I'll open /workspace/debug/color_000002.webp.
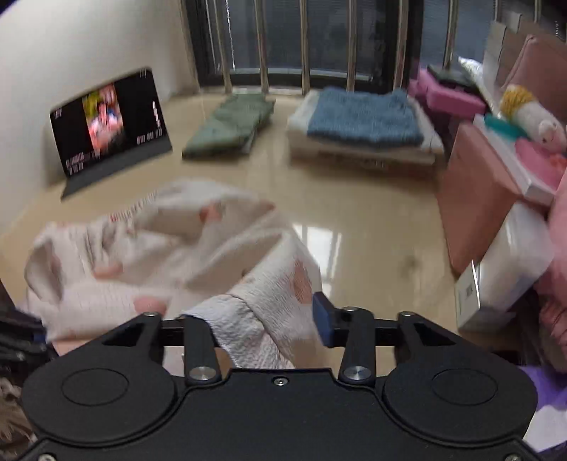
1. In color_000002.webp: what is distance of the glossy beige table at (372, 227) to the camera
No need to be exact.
Roughly 33 cm
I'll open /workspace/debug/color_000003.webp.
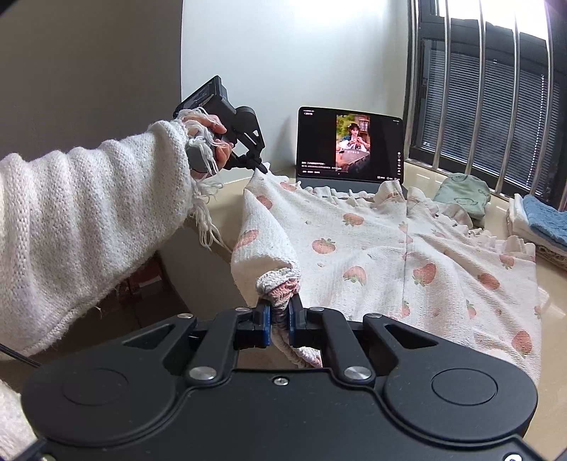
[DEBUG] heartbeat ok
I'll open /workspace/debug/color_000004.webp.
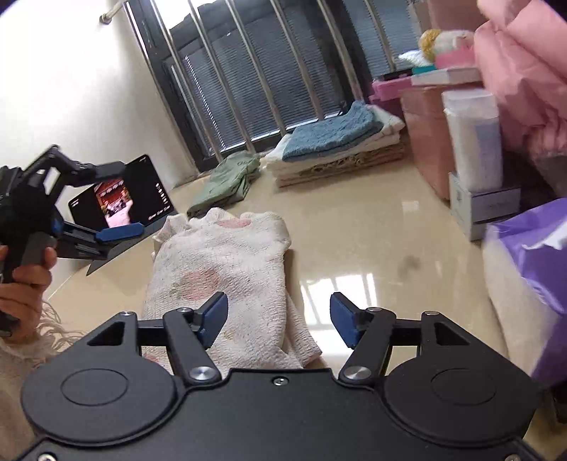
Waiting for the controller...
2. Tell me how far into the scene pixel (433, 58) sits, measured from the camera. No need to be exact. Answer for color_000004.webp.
Roughly 28 cm
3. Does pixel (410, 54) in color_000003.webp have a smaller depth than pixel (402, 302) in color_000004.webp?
No
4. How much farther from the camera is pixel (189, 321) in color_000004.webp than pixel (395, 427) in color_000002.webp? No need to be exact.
5 cm
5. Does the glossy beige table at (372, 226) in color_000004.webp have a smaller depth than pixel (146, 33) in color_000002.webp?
Yes
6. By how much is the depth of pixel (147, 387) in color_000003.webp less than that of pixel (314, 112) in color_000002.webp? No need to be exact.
40 cm
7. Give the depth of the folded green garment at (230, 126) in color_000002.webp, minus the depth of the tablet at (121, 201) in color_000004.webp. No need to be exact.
-15 cm
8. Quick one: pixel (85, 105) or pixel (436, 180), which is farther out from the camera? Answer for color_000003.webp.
Pixel (436, 180)
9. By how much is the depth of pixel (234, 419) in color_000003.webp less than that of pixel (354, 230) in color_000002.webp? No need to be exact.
29 cm
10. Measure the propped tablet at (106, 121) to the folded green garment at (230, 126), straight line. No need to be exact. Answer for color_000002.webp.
Roughly 33 cm
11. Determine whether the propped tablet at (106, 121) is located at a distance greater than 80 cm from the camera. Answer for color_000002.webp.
No
